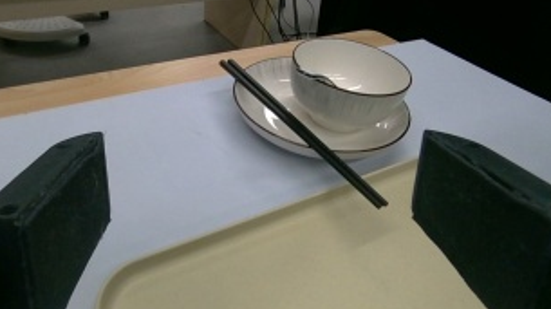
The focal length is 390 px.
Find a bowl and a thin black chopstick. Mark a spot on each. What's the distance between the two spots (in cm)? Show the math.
Bowl: pixel (351, 80), depth ≈ 41.8 cm
Thin black chopstick: pixel (232, 67), depth ≈ 42.2 cm
Difference across the image ≈ 12.8 cm
Depth difference = 42.2 - 41.8 = 0.4 cm
Total distance = √(difference across the image² + depth difference²) = √(12.8² + 0.4²) = 12.8 cm
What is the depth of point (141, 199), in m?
0.313
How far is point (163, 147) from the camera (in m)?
0.368
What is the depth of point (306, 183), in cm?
34.3
